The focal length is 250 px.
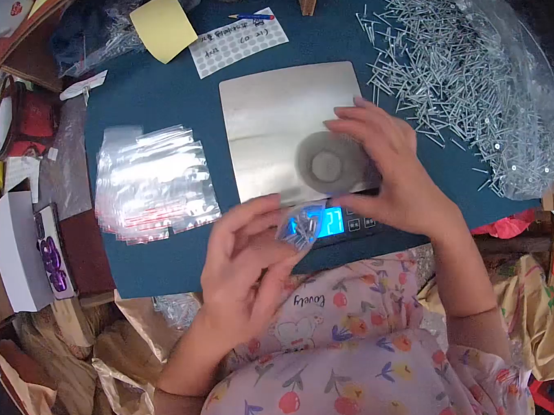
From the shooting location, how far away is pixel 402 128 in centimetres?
21.7

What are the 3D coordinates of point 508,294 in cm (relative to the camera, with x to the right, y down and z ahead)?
(61.1, 22.8, 41.7)

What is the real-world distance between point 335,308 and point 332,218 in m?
0.12

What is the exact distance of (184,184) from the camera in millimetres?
301

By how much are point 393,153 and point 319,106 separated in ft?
0.36

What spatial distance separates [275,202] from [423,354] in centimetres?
22.0

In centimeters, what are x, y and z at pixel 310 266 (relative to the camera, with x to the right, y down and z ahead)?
(4.7, 8.4, 34.7)

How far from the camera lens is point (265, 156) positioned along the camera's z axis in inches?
10.62

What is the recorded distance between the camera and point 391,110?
0.29m

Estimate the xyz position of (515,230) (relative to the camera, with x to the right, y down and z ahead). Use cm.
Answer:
(64.1, 5.4, 44.5)

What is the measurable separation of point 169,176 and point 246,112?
0.13 m

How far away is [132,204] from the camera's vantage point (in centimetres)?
29.7

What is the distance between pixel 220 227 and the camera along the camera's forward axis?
0.582 feet

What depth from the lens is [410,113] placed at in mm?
290

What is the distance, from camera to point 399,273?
0.35 metres

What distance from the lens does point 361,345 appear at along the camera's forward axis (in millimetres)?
225
